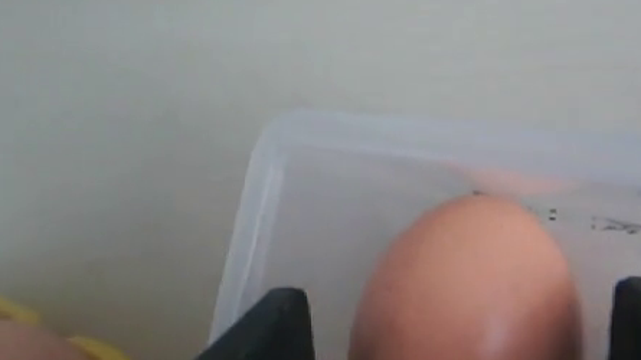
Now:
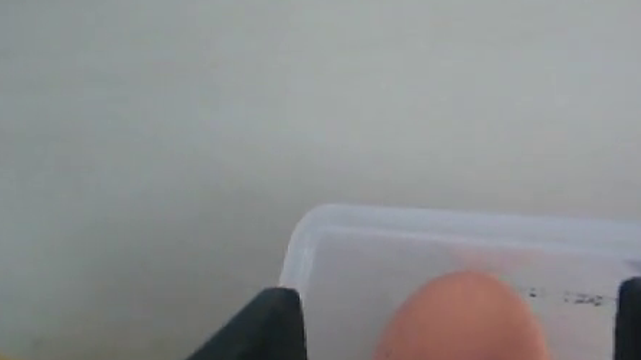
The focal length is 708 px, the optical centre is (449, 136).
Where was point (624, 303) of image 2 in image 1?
on the gripper
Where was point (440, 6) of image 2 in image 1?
out of view
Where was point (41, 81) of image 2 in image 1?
out of view
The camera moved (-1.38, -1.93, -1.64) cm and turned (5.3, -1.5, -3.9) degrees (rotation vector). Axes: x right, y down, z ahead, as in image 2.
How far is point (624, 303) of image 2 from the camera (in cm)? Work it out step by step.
Match in image 1: it moves with the camera, so can't triangulate
Estimated depth ≈ 11.2 cm
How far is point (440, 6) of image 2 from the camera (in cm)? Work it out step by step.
Match in image 1: out of view, so can't triangulate
Estimated depth ≈ 25.3 cm
